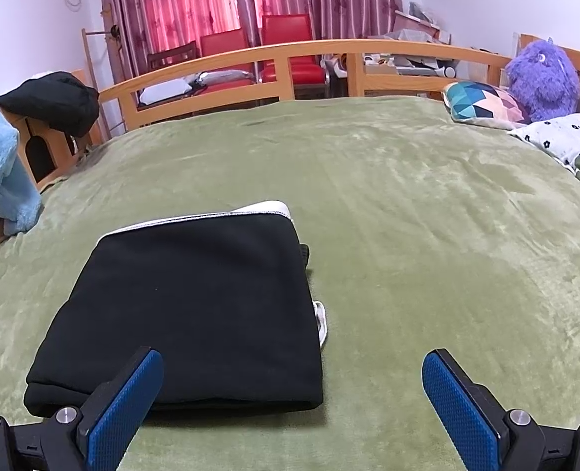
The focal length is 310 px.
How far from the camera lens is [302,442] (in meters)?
0.218

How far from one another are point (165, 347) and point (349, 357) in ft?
0.573

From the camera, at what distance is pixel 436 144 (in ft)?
2.336

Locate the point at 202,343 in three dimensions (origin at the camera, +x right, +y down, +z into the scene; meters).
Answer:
(-0.078, 0.094, 0.253)

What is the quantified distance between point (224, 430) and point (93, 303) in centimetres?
21.0

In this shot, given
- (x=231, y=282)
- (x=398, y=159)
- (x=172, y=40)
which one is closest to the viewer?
(x=231, y=282)

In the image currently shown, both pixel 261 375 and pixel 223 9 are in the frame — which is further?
pixel 223 9

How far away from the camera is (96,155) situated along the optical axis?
3.411 ft

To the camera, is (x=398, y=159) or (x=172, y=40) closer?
(x=398, y=159)

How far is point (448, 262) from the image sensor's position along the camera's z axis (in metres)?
0.370

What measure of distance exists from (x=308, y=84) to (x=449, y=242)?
1722 millimetres

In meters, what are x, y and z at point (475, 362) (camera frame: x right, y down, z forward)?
(0.186, 0.123, 0.249)

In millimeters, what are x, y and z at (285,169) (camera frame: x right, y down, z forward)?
(-10, -143, 658)

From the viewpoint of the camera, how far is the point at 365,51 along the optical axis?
1007 millimetres

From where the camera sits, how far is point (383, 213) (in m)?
0.484

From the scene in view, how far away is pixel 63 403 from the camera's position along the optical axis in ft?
0.671

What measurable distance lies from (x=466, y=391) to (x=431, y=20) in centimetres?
244.9

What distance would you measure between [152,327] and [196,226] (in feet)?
0.454

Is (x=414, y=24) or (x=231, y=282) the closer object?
(x=231, y=282)

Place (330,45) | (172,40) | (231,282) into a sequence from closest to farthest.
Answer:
(231,282) → (330,45) → (172,40)

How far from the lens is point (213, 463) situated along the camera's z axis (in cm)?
20.5

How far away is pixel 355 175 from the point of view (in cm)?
60.3

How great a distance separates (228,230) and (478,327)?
0.305 m
